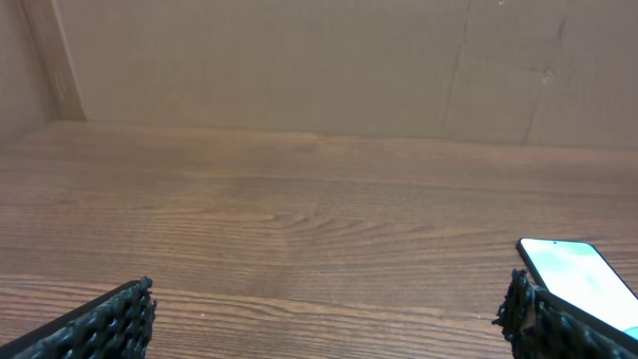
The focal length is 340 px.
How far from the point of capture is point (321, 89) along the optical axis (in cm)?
58.6

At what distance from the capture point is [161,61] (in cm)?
58.5

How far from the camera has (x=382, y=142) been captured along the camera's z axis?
0.59 m

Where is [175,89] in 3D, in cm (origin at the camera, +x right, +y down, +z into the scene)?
(-25.4, -16.0, 60.6)

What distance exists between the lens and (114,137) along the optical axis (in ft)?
1.93

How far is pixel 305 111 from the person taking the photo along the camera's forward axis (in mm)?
607

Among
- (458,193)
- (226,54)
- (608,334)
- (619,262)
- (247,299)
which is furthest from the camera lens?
(226,54)

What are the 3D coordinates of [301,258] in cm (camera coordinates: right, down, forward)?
(-1.7, 7.9, 34.5)

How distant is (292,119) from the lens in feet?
2.02

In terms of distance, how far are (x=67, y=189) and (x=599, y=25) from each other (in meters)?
0.79

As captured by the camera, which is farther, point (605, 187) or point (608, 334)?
point (605, 187)

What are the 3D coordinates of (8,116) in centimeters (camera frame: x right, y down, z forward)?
(-52.2, -10.6, 57.2)

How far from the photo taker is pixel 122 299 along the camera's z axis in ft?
0.26

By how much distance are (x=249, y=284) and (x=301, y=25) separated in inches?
16.10

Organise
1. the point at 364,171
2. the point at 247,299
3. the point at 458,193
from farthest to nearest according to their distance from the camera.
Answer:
the point at 364,171
the point at 458,193
the point at 247,299

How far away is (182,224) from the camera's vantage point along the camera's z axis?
0.39 meters

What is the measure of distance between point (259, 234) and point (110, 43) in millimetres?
457

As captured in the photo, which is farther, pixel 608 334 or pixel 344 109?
pixel 344 109

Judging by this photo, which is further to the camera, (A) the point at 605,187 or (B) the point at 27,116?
(B) the point at 27,116

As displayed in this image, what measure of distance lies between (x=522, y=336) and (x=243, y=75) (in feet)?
1.88

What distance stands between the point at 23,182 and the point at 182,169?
20.6 centimetres

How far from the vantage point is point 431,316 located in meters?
0.29

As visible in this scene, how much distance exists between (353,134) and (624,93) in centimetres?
44.3
